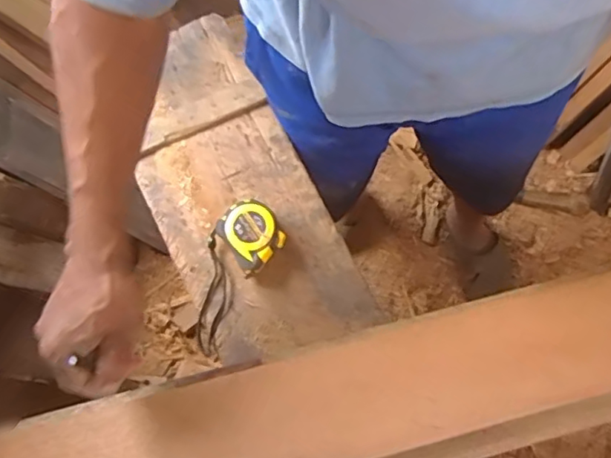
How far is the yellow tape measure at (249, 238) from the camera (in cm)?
66.1
